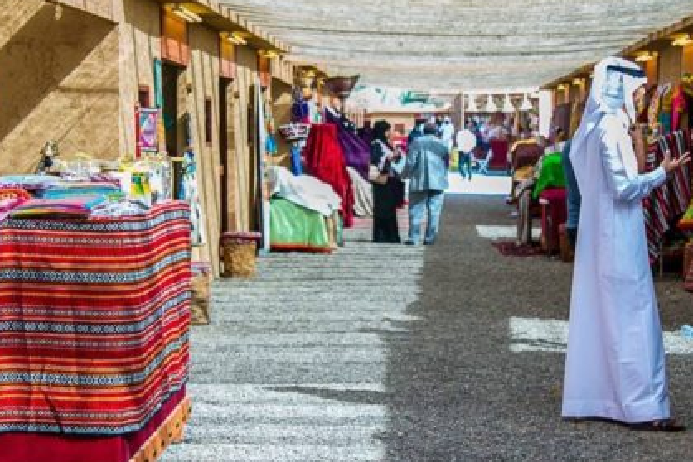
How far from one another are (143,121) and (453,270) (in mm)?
4359

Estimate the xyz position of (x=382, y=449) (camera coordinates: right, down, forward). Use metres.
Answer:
(0.14, 0.87, 5.23)

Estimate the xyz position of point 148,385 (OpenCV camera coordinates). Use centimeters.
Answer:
(-66, 52, 444)

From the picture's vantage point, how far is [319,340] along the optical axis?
8.14 m

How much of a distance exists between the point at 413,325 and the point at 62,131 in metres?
2.61

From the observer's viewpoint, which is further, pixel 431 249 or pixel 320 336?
pixel 431 249

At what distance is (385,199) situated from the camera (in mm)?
15765

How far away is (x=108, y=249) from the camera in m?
4.23

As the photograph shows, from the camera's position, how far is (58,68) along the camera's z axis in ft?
27.7

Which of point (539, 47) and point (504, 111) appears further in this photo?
point (504, 111)

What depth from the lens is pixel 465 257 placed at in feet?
44.9

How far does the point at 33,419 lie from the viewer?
4.29 meters

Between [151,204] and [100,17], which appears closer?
[151,204]

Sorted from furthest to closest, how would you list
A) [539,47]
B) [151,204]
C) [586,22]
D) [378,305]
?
[539,47], [586,22], [378,305], [151,204]

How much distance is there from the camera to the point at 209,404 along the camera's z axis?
20.2 ft

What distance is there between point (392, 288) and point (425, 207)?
459 cm

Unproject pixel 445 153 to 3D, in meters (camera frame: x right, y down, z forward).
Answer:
(1.13, -0.89, 14.99)

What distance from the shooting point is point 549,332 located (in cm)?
846

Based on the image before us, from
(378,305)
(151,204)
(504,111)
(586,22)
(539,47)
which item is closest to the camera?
(151,204)

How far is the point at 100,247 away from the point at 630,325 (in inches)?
97.6

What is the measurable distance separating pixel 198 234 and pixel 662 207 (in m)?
4.25

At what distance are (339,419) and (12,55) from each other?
392cm

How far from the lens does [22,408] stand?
4284 millimetres
